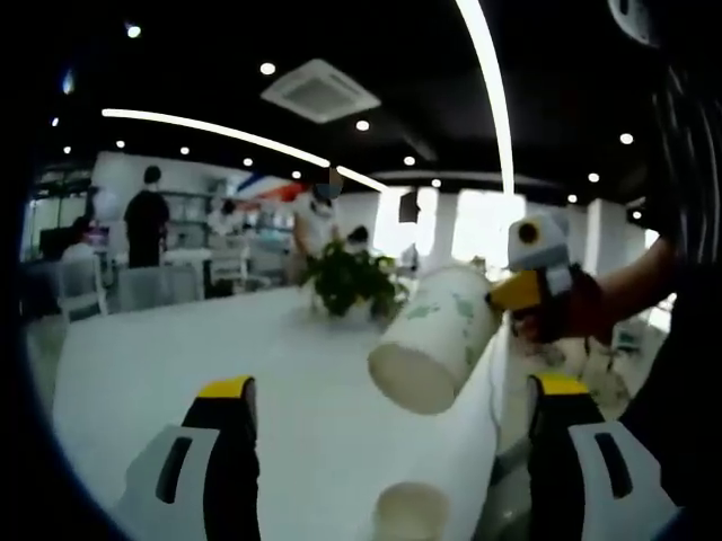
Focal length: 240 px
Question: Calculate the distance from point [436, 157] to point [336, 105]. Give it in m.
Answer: 2.545 m.

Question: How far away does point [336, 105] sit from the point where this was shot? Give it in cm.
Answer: 195.8 cm.

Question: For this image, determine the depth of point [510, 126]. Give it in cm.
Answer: 247.1 cm.

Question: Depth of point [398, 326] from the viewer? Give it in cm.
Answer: 13.1 cm.

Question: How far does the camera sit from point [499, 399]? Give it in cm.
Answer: 46.7 cm.

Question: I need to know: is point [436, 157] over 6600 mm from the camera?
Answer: No.

